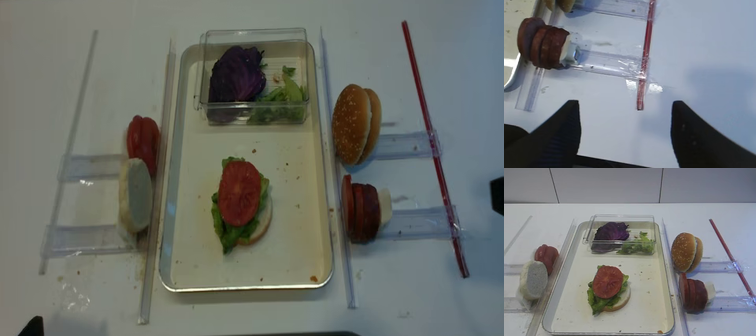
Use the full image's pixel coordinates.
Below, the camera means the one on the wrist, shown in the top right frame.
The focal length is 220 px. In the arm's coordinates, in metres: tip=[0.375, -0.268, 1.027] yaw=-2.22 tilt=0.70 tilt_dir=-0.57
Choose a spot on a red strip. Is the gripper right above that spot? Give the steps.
Red strip: at (647, 31)
Where the gripper would land: (633, 124)
Offset right in the image: about 0.026 m
Offset up in the image: about 0.156 m
Image right, in the arm's axes = (cos(yaw), sin(yaw)) = (cos(-2.22), sin(-2.22)) = (-0.605, -0.797)
Image up, in the arm's axes = (-sin(yaw), cos(yaw)) = (0.797, -0.605)
Move = offset right * image right + offset up * image up = 0.026 * (-0.605, -0.797) + 0.156 * (0.797, -0.605) = (0.109, -0.115) m
Goal = tip + move = (0.375, -0.268) + (0.109, -0.115) = (0.484, -0.383) m
Distance to move = sqrt(0.109^2 + (-0.115)^2) = 0.158 m
Lined up (within 0.02 m)? 0.158 >= 0.02, so no
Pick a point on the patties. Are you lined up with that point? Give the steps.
Patties: at (543, 42)
Where the gripper would land: (633, 124)
Offset right in the image: about -0.124 m
Offset up in the image: about 0.108 m
Image right, in the arm's axes = (cos(yaw), sin(yaw)) = (cos(-2.22), sin(-2.22)) = (-0.605, -0.797)
Image up, in the arm's axes = (-sin(yaw), cos(yaw)) = (0.797, -0.605)
Move = offset right * image right + offset up * image up = -0.124 * (-0.605, -0.797) + 0.108 * (0.797, -0.605) = (0.161, 0.033) m
Goal = tip + move = (0.375, -0.268) + (0.161, 0.033) = (0.536, -0.235) m
Distance to move = sqrt(0.161^2 + 0.033^2) = 0.164 m
Lined up (within 0.02 m)? 0.164 >= 0.02, so no
